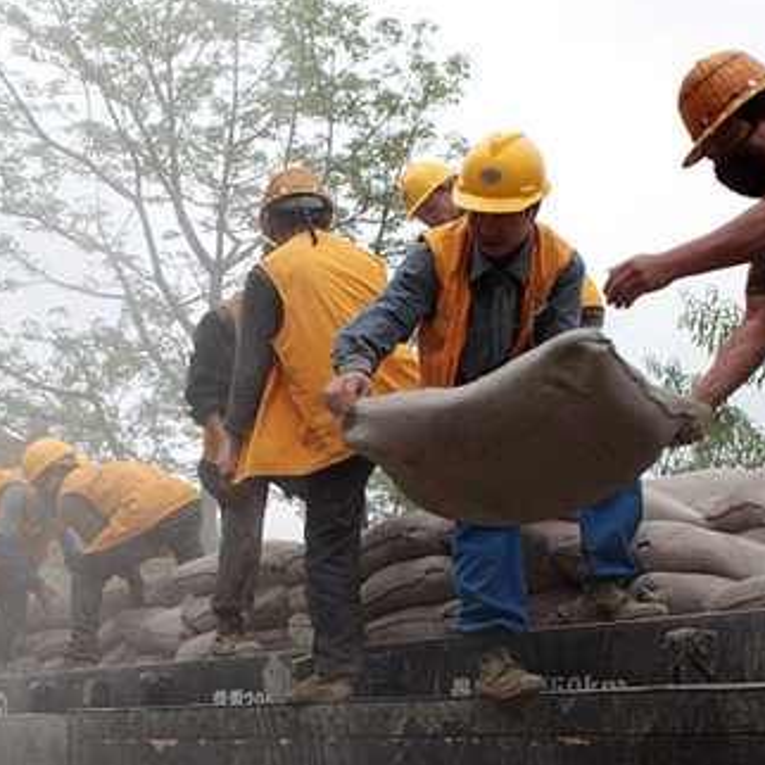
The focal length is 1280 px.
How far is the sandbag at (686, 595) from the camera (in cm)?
363.7
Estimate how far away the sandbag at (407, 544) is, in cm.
435.5
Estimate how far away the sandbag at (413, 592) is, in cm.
425.8
